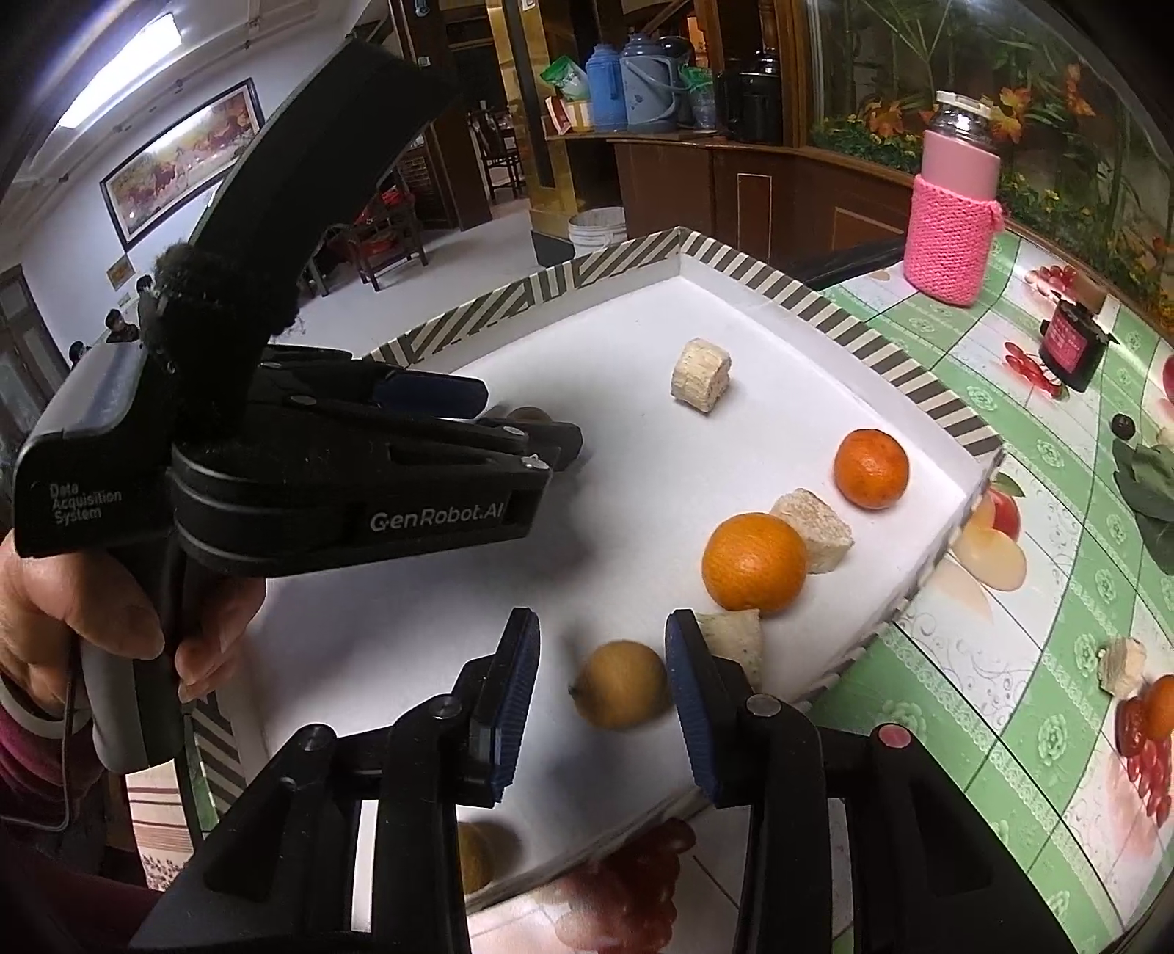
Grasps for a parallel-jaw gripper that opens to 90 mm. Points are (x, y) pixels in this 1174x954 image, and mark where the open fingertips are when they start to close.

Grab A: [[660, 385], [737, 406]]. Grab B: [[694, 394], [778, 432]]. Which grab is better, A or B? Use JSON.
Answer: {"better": "A", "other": "finger_hits_object"}

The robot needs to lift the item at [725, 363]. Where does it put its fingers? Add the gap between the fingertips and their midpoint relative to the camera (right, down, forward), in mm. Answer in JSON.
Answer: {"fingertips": [[660, 376], [740, 408]], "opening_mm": 41, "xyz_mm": [45, -51, 195]}

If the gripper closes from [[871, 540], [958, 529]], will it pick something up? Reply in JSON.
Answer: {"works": false, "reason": "misses"}

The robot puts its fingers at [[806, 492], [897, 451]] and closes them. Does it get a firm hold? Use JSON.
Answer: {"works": true}

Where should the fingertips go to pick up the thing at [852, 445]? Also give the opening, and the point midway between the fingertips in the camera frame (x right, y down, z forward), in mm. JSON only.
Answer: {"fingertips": [[811, 447], [918, 518]], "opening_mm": 55, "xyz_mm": [108, -9, 161]}

